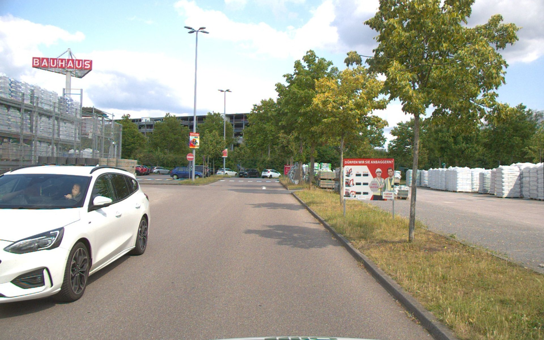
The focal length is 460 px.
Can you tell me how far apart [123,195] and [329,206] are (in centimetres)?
1040

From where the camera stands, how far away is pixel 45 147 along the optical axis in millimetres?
22550

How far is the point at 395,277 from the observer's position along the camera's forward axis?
620cm

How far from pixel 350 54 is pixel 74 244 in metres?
5.60

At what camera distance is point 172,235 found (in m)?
10.2

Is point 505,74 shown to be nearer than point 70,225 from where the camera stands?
No

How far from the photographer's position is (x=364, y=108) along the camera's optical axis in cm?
1546

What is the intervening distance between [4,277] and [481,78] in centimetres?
698

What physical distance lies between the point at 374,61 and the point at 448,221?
6.98m

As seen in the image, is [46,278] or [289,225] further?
[289,225]

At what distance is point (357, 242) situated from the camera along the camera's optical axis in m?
8.87

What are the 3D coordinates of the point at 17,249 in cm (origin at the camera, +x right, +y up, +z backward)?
(-268, -81, -474)

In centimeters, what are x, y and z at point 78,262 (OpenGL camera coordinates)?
(-222, -102, -512)

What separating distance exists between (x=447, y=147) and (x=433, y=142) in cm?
139

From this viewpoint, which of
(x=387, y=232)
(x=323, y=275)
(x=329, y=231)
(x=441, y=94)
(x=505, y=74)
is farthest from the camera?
(x=329, y=231)

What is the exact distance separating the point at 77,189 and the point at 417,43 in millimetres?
6359

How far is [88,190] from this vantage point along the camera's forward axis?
6821 millimetres

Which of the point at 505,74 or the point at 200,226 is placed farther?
the point at 200,226

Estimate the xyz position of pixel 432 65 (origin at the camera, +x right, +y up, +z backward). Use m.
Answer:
(2.65, 1.66, -7.80)

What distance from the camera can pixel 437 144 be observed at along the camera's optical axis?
47.2 metres

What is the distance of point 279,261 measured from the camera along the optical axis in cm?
748

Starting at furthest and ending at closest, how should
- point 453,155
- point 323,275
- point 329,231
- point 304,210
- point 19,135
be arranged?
point 453,155 > point 19,135 > point 304,210 > point 329,231 > point 323,275

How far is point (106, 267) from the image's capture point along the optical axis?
20.2 ft
